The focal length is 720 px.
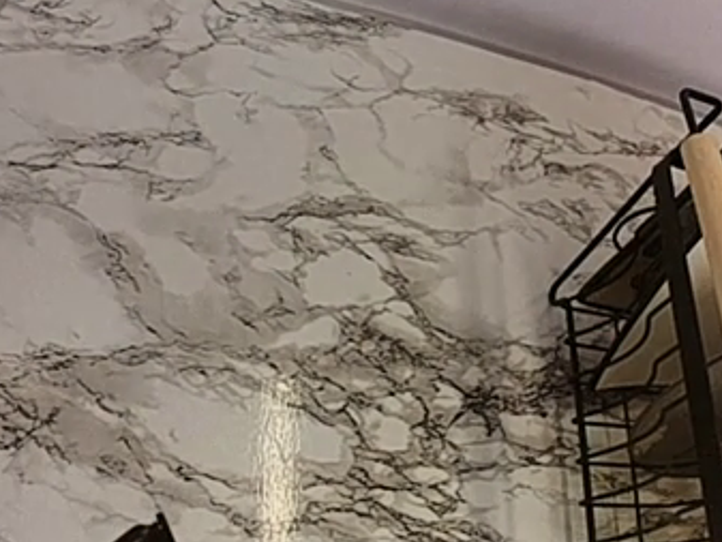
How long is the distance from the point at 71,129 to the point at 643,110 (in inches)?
19.56

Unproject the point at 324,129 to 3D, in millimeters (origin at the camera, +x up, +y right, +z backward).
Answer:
(97, -26, -495)

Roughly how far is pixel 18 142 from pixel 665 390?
1.368ft

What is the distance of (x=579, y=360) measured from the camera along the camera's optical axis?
470 mm

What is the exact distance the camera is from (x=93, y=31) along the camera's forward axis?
0.467 meters

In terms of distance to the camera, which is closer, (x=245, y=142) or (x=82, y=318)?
(x=82, y=318)

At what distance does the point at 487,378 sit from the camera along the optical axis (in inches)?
17.40

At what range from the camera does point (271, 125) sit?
1.574ft

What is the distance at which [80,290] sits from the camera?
1.263ft

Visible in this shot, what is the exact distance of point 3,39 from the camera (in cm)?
43.8

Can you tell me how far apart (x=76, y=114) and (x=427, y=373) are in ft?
0.896

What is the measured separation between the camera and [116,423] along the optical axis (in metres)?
0.359

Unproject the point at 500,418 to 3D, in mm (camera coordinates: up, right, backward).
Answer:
(-91, 83, -432)

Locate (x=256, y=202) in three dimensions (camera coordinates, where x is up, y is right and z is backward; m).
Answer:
(0.042, -0.066, -0.448)

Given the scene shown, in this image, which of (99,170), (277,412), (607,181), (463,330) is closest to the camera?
(277,412)

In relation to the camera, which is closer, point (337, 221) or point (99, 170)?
point (99, 170)

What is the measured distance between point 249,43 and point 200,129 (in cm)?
9.0

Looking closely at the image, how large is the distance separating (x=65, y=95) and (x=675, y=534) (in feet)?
1.606

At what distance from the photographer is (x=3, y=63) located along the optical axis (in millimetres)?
431

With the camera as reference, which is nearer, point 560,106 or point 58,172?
point 58,172

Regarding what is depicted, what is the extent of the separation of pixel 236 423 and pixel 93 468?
8.1 centimetres

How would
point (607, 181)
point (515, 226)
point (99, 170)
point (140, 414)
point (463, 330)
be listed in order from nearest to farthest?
point (140, 414), point (99, 170), point (463, 330), point (515, 226), point (607, 181)

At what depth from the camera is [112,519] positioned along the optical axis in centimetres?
33.6
